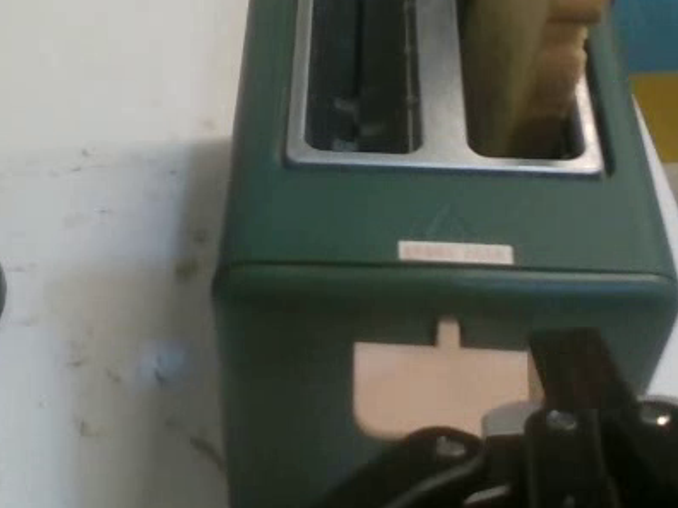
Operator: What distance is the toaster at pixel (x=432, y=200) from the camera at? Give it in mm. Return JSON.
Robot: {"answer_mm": 286}
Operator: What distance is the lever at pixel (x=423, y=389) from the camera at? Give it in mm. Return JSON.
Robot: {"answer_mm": 270}
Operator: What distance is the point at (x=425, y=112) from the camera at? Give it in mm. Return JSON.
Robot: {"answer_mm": 310}
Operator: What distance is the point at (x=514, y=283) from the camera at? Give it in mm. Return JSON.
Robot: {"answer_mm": 270}
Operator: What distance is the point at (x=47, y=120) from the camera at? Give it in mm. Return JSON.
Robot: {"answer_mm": 528}
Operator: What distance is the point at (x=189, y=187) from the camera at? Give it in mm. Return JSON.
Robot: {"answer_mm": 501}
